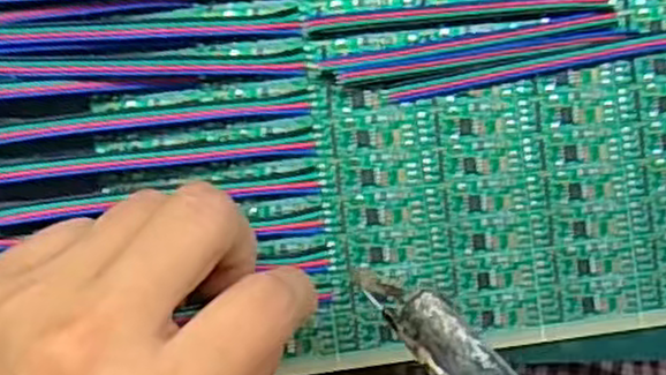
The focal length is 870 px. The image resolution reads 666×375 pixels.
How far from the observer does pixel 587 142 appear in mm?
277

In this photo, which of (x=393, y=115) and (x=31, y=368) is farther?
(x=393, y=115)

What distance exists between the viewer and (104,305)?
19.8 cm

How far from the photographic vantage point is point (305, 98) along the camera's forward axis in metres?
0.267

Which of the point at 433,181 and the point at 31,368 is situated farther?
the point at 433,181

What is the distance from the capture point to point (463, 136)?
0.273 m

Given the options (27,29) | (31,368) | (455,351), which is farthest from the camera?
(27,29)

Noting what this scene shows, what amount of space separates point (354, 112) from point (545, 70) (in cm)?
6.2

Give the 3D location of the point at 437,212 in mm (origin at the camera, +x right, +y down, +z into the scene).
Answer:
(33, 8, 272)

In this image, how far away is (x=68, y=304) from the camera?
19.8 cm

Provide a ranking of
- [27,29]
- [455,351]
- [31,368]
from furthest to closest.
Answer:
[27,29], [455,351], [31,368]

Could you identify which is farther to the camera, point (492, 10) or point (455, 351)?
point (492, 10)

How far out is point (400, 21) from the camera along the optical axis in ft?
0.890

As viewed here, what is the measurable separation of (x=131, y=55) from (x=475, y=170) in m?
0.111

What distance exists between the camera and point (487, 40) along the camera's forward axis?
27.2 centimetres

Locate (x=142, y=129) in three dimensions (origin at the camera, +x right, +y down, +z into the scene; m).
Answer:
(-0.057, -0.017, 0.262)

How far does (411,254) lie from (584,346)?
6.4cm

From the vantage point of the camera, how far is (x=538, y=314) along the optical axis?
27.5cm

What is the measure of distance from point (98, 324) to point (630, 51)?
18.4 centimetres

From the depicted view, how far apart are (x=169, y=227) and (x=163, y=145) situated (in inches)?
2.27

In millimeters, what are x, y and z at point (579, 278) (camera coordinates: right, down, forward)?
(78, 29, 277)

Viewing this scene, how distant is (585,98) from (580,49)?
16 mm

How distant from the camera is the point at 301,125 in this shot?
0.878ft
